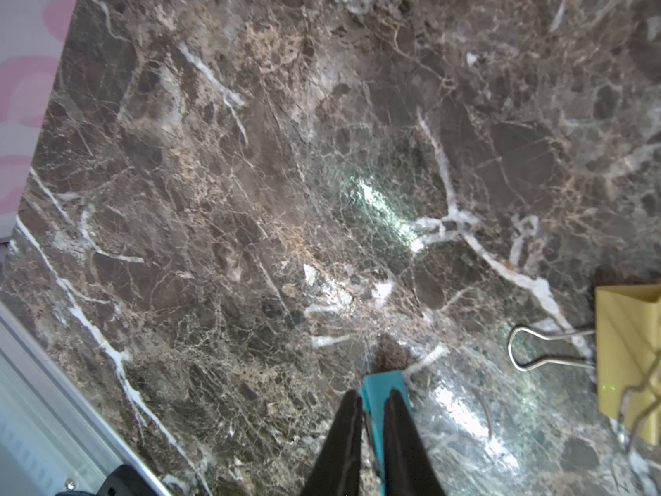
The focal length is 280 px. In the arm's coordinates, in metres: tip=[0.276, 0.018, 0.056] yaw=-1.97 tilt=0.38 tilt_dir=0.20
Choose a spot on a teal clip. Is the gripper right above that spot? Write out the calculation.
Teal clip: at (384, 381)
Going straight down, the gripper lands at: (392, 339)
Offset right in the picture ≈ -0.003 m
Offset up in the picture ≈ -0.019 m
Picture right, in the arm's axes = (cos(yaw), sin(yaw)) = (cos(-1.97), sin(-1.97)) = (-0.389, -0.921)
Picture up, in the arm's axes = (-sin(yaw), cos(yaw)) = (0.921, -0.389)
Move = offset right × picture right + offset up × picture up = -0.003 × (-0.389, -0.921) + (-0.019) × (0.921, -0.389) = (-0.016, 0.010) m
New position = tip + move = (0.276, 0.018) + (-0.016, 0.010) = (0.260, 0.028) m
Distance to move = √((-0.016)² + 0.010²) = 0.019 m
Lined up (within 0.02 m)? 0.019 < 0.02, so yes
